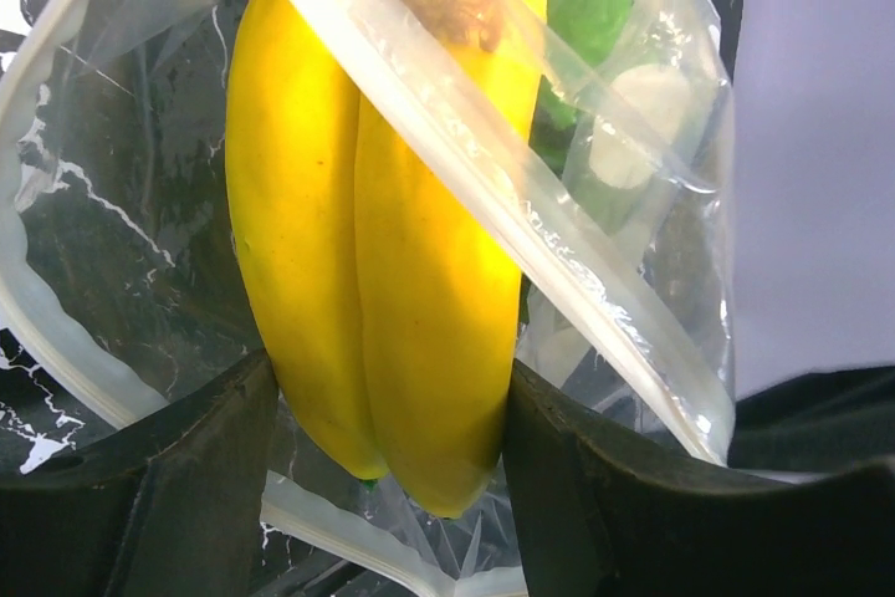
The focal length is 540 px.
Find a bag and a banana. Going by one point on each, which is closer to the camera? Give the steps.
Bag: pixel (102, 239), depth ≈ 16.8 cm
Banana: pixel (292, 90), depth ≈ 10.2 cm
Comparison: 10.2 < 16.8
Closer to the camera: banana
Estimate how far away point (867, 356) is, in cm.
46.9
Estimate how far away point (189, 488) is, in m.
0.084
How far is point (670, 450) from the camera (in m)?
0.079
